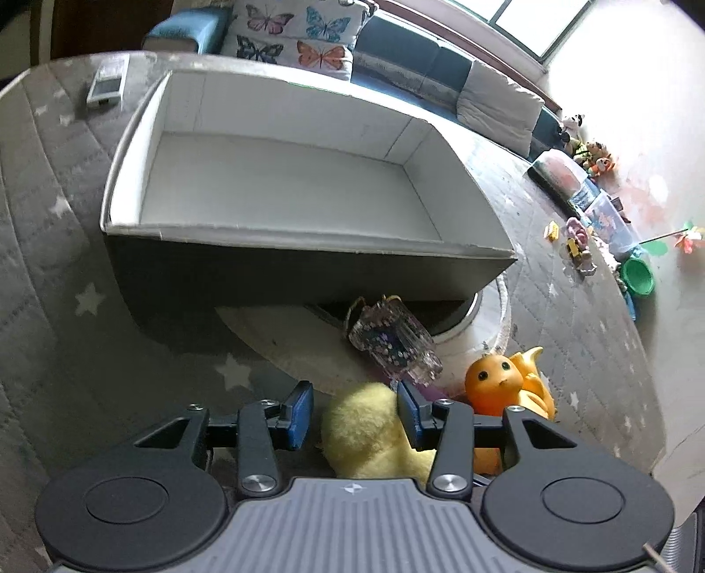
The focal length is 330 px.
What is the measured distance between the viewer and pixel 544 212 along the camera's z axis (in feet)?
1.676

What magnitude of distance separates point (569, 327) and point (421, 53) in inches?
69.30

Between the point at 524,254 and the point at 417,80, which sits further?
the point at 417,80

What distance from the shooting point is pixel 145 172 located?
7.18 inches

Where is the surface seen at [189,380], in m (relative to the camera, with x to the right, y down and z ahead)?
(-0.091, 0.038, 0.161)

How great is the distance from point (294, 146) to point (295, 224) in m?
0.107

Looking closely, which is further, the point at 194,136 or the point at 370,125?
the point at 370,125

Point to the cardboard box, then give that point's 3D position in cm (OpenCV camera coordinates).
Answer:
(282, 194), at (-5.9, -9.4, 25.0)

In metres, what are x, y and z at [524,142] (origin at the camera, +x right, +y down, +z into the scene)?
(1.089, -1.082, 1.701)

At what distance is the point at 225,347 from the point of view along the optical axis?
0.179 meters

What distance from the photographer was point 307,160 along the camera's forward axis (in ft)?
0.938

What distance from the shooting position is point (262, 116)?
0.254 metres

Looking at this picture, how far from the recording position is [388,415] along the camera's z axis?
138 mm

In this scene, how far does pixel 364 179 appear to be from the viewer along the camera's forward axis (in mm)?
308

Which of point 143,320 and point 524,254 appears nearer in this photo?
point 143,320

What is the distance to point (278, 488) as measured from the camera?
0.202 feet

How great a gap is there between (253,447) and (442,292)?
0.698ft

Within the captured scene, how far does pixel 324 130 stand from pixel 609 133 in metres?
2.506
